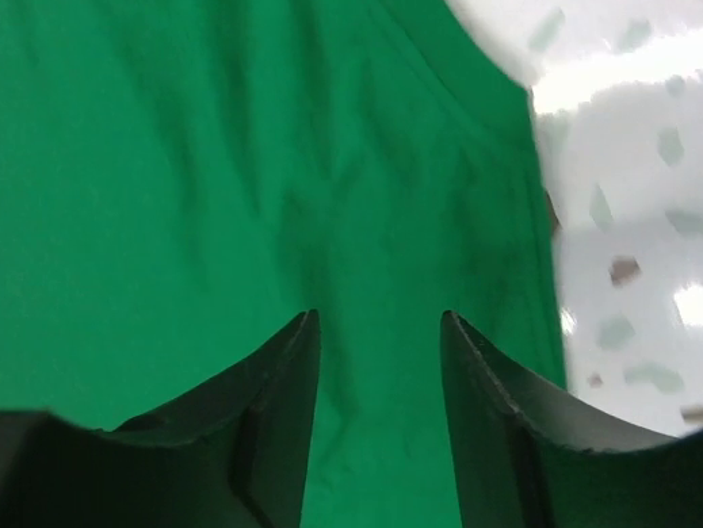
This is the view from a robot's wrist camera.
Prompt: Point (44,69) vs point (485,412): how much deeper into the scene is the first? I need it in centimeters.
Response: 19 cm

Prompt: Point (153,302) vs point (505,524): how much deeper into the scene is the first? I need it in centimeters.
Response: 21 cm

Prompt: Point (336,282) vs point (313,331): how much deeper into the scene is the first? I need it in centimeters.
Response: 10 cm

Prompt: Judge whether point (277,129) lies more than 16 cm away from the camera. Write 1 for yes and 0 for no.
Response: 1

Prompt: Determine the distance from point (44,69) to point (313,331). I need it in centimeters.
Response: 23 cm

Prompt: need distance point (336,282) to point (485,412)
I need it in centimeters.
Response: 15 cm

Prompt: how far is it point (505,524) to point (153,302)
I need it in centimeters.
Response: 24 cm

